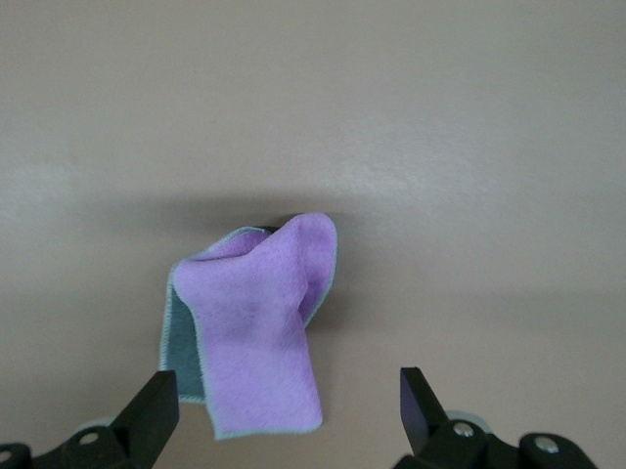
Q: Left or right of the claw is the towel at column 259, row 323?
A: Left
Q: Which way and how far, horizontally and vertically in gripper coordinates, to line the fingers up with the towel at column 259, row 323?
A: 3.1 centimeters to the left, 2.3 centimeters down
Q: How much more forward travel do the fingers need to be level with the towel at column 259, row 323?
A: Roughly 12.7 centimeters
